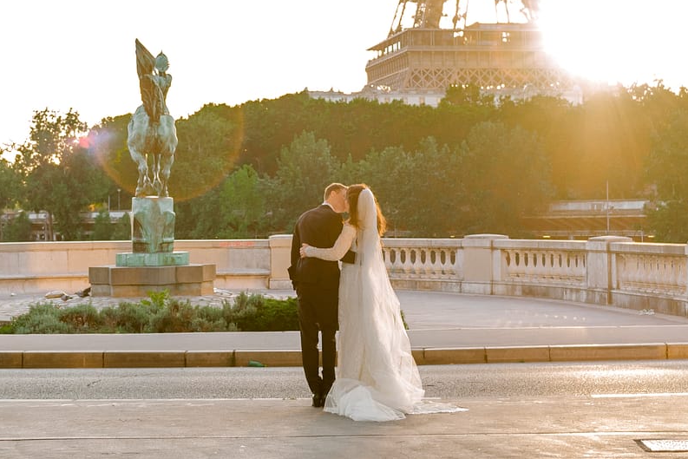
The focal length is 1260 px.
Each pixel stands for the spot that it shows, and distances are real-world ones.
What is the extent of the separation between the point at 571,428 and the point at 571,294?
16797 mm

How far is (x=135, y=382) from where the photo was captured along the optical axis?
13.4 meters

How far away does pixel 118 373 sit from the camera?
568 inches

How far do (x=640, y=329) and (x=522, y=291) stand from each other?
10.4m

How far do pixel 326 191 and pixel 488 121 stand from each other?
62.7 m

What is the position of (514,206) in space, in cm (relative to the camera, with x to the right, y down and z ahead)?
(903, -121, 6719)

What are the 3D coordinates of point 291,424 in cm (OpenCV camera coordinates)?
(-40, 148, 974)

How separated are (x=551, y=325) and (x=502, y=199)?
46.7 meters

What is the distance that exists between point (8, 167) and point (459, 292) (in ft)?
146

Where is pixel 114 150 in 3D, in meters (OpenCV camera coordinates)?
(-13.44, -4.64, 73.86)

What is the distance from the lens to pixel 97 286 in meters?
24.5

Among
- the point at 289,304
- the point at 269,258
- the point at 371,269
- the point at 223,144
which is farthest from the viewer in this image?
the point at 223,144

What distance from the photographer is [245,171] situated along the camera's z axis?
68.4 meters

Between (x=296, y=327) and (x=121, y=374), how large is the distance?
5.02 m

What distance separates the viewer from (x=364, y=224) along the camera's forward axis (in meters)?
10.6

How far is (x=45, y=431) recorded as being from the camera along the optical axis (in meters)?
9.47

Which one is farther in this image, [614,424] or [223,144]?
[223,144]

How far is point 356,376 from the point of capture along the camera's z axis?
1042 cm

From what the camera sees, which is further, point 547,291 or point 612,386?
point 547,291

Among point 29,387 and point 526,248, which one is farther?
point 526,248

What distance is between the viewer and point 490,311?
2409 centimetres

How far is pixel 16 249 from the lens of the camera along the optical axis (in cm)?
3033

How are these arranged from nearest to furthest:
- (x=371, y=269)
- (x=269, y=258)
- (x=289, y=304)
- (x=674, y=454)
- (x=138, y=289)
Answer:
(x=674, y=454) < (x=371, y=269) < (x=289, y=304) < (x=138, y=289) < (x=269, y=258)
